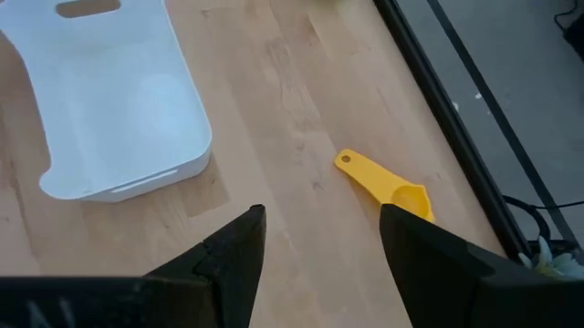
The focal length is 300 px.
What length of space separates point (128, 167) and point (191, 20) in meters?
0.204

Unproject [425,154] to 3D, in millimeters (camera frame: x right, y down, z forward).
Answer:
(176, -15, 391)

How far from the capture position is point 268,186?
338 millimetres

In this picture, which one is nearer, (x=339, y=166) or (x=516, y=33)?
(x=339, y=166)

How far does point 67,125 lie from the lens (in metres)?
0.298

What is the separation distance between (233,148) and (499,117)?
1.777m

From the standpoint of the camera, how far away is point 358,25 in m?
0.428

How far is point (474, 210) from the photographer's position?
1.253 ft

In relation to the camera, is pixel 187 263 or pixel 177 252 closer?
pixel 187 263

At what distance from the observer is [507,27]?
1.835 meters

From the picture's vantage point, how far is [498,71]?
171.6 cm

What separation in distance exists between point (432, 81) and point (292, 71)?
19.8cm

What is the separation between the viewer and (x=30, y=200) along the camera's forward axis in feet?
0.941

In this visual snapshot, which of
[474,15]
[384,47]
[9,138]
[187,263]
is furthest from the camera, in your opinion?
[474,15]

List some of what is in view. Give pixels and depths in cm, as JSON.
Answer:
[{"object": "white basket", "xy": [110, 109], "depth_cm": 32.5}, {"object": "yellow cup", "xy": [383, 186], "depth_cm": 34.2}]

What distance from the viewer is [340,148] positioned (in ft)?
1.212

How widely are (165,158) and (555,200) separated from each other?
1958 millimetres

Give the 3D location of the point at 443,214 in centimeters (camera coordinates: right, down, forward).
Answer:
(18.9, 6.2, 37.1)
